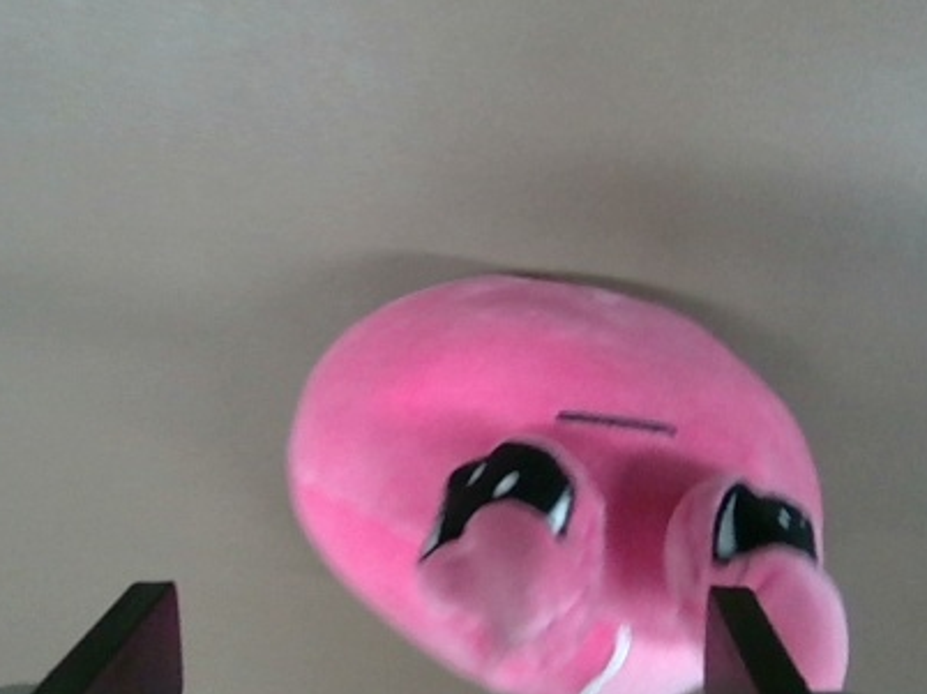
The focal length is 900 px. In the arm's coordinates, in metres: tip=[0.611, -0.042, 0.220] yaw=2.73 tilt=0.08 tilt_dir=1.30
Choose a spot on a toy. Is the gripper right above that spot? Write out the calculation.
Toy: pixel (540, 462)
Where the gripper would land: (455, 492)
Offset right in the picture ≈ 0.023 m
Offset up in the picture ≈ 0.006 m
Picture right, in the arm's axes = (cos(yaw), sin(yaw)) = (cos(2.73), sin(2.73)) = (-0.916, 0.400)
Picture up, in the arm's axes = (-sin(yaw), cos(yaw)) = (-0.400, -0.916)
Move = offset right × picture right + offset up × picture up = 0.023 × (-0.916, 0.400) + 0.006 × (-0.400, -0.916) = (-0.023, 0.004) m
New position = tip + move = (0.611, -0.042) + (-0.023, 0.004) = (0.588, -0.038) m
Length of the move = √((-0.023)² + 0.004²) = 0.023 m
Lined up (within 0.02 m)? 0.023 ≥ 0.02, so no
